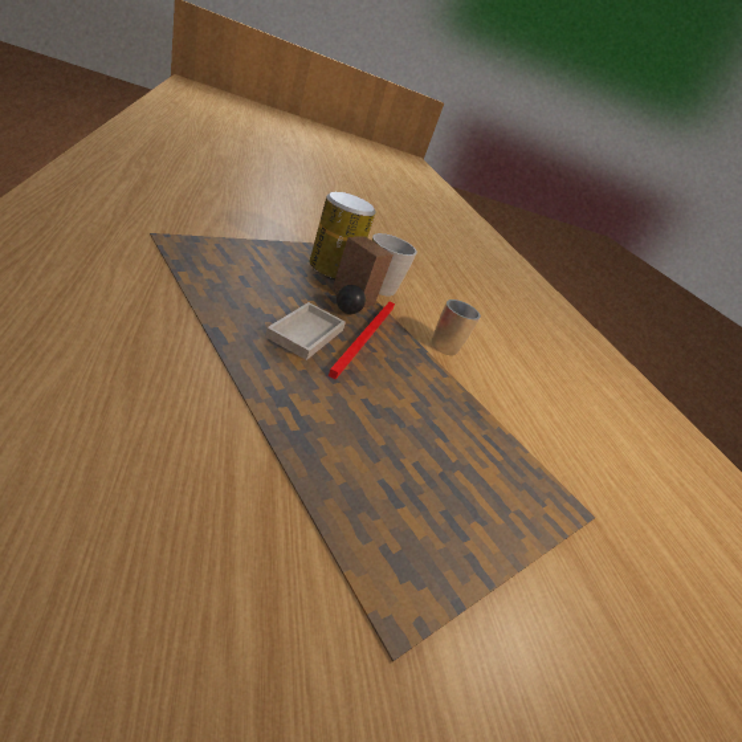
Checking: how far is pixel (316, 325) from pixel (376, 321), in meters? 0.09 meters
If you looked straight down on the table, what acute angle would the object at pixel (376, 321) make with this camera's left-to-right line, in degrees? 70°
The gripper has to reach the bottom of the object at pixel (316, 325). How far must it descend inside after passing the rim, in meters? 0.01 meters
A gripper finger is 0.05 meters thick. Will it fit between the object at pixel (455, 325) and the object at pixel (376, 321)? Yes
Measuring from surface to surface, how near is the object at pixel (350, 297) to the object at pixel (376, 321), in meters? 0.02 meters
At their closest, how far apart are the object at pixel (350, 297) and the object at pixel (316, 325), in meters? 0.03 meters
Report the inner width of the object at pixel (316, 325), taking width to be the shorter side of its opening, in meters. 0.05 meters
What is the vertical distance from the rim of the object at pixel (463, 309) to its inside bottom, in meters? 0.06 meters
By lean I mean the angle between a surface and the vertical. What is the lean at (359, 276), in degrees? 0°
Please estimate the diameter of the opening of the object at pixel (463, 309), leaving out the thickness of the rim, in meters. 0.04 meters
